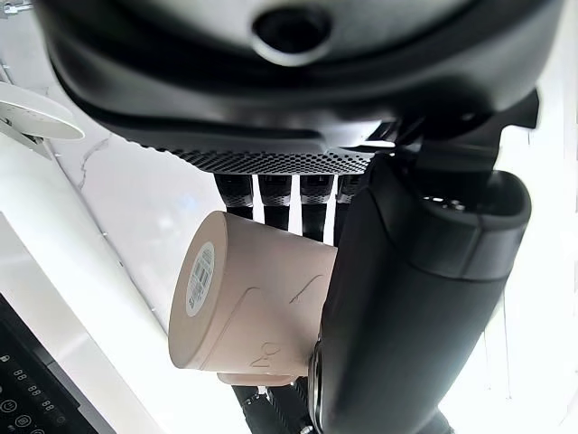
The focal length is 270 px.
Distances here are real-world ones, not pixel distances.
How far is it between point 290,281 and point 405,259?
56mm

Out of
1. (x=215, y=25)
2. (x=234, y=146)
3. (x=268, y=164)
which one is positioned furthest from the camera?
(x=268, y=164)

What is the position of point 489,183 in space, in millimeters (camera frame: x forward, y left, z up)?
(59, -41, 10)

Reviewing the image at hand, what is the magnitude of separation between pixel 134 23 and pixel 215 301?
0.080 m

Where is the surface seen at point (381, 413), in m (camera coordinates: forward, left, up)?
(0.082, -0.023, -0.055)

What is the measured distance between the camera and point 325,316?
0.090 meters

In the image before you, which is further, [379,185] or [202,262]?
[202,262]

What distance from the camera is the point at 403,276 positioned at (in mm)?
63

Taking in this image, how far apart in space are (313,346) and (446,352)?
0.172ft

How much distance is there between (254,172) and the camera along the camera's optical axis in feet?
0.317

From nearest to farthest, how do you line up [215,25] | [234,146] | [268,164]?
[215,25] → [234,146] → [268,164]

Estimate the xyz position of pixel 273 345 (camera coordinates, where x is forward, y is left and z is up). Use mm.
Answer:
(104, 11, -45)

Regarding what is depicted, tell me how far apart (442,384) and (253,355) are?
0.208 ft

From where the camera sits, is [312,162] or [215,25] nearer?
[215,25]

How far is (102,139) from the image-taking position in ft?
2.472

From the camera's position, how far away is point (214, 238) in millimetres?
113

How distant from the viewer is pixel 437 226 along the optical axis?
0.055 meters

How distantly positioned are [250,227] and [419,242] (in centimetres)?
7.1

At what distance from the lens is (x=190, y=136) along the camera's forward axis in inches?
2.46

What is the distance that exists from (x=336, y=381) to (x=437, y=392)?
0.029 m

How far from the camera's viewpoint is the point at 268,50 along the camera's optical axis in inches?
1.88

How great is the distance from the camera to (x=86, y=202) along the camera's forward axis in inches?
29.73

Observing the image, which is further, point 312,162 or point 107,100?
point 312,162
